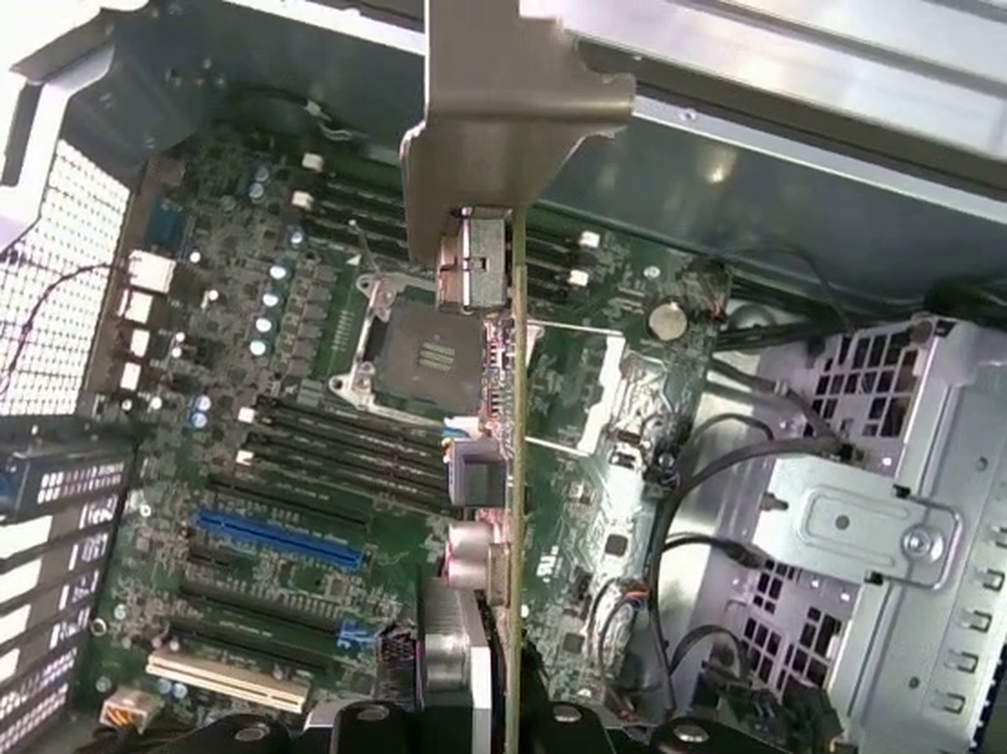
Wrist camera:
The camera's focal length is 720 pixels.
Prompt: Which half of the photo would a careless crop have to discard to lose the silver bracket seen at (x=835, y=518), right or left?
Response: right

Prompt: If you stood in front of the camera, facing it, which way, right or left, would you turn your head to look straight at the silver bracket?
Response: left

